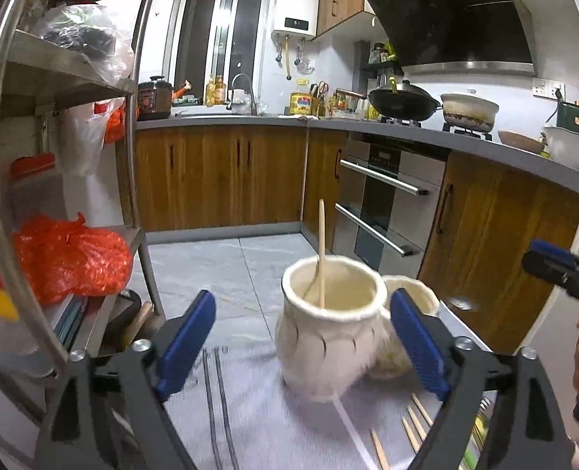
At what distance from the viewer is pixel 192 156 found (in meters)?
1.35

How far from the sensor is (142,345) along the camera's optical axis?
0.07m

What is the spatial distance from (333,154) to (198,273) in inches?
37.09

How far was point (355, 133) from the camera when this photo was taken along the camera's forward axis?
1032 mm

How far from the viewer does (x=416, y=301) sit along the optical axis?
0.25 metres

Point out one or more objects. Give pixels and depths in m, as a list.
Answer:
- jar [332, 327]: 0.168 m

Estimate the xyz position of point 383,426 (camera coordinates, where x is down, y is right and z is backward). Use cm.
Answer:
(19.4, 9.1, -18.5)

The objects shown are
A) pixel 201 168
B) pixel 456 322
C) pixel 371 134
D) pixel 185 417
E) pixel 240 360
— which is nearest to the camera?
pixel 185 417

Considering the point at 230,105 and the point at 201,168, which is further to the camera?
the point at 230,105

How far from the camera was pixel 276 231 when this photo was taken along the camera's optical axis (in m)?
1.73

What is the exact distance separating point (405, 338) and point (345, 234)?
1.12m

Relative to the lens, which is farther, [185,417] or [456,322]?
[456,322]

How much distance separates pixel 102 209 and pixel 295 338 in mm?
1298

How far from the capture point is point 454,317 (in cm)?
32.9

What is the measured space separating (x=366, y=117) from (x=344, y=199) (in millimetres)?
814

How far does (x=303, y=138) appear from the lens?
150.7 cm

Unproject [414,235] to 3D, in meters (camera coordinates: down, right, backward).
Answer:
(0.003, 0.405, -0.750)

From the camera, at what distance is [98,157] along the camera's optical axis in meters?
0.73
